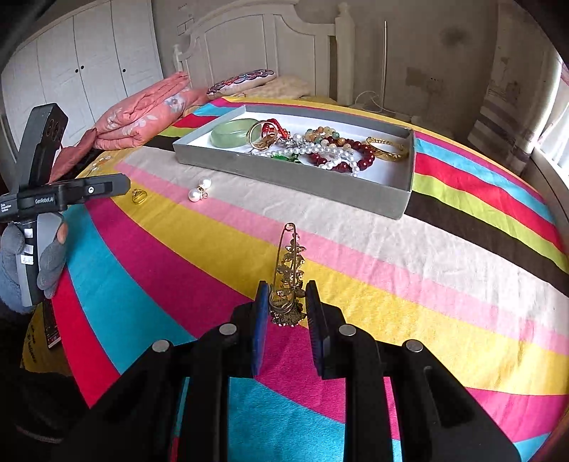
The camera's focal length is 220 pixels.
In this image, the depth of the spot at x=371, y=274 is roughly 144 millimetres.
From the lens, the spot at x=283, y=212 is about 191 millimetres away.
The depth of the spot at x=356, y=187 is 171 millimetres.
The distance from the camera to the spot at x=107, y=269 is 161 millimetres.
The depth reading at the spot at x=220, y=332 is 75 millimetres.
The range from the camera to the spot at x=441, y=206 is 185 millimetres.
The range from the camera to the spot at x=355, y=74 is 827 millimetres.
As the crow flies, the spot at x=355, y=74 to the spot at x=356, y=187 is 1040 millimetres.
